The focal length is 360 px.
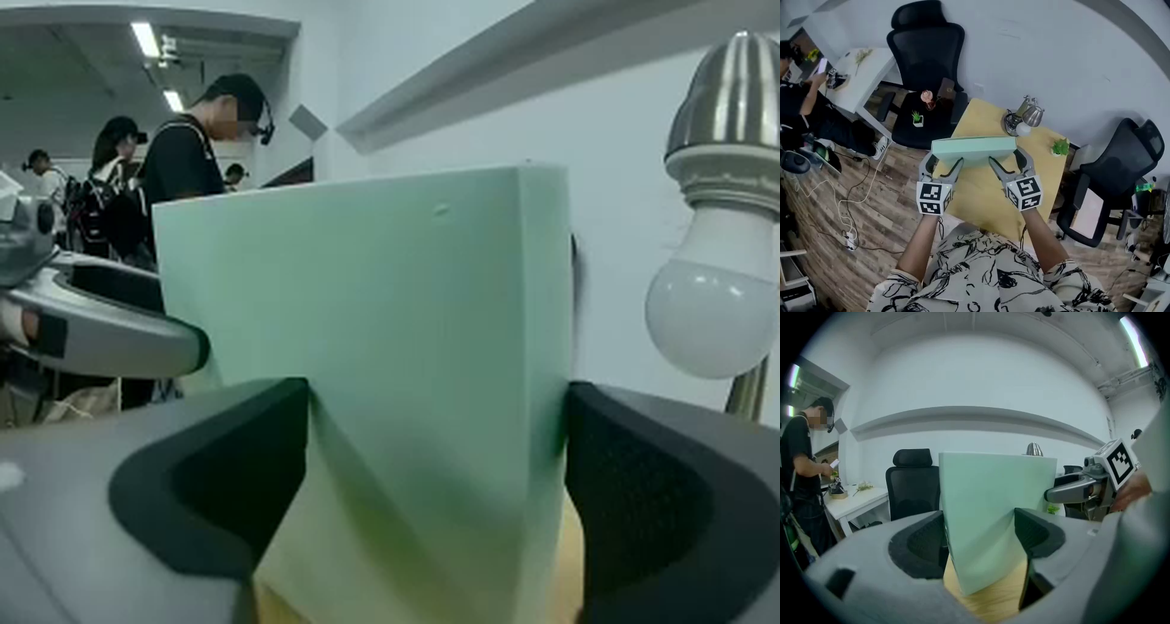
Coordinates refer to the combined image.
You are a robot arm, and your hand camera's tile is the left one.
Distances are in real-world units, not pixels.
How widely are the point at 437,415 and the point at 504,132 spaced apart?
99.7cm

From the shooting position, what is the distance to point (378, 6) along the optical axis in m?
1.107

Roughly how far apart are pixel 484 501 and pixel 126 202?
121.7 cm

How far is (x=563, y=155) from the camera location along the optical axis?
28.35 inches

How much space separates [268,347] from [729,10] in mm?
797

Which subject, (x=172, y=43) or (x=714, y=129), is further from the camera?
(x=172, y=43)

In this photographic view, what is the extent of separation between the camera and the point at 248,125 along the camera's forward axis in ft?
3.511

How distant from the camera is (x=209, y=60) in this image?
3.314 metres

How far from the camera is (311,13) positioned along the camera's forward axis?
5.089 feet

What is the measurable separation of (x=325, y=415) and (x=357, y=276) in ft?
0.147

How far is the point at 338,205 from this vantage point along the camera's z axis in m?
0.081

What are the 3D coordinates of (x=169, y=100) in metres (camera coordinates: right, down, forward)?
(-3.631, -3.096, 4.613)

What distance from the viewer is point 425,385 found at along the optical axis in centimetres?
8.1

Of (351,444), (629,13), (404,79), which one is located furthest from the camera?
(404,79)

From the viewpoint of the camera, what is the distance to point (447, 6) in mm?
747

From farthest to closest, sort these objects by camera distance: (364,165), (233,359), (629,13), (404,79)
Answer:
1. (364,165)
2. (404,79)
3. (629,13)
4. (233,359)

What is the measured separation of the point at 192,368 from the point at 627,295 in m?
0.774

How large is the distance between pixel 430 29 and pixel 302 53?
1.123m

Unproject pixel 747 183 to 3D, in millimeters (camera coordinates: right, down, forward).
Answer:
(110, -32, 74)

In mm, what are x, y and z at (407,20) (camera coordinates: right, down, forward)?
(35, -970, 944)

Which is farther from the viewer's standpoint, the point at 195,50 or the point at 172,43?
the point at 195,50

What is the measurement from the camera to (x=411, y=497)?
96 millimetres

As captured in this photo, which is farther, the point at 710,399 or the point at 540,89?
the point at 540,89
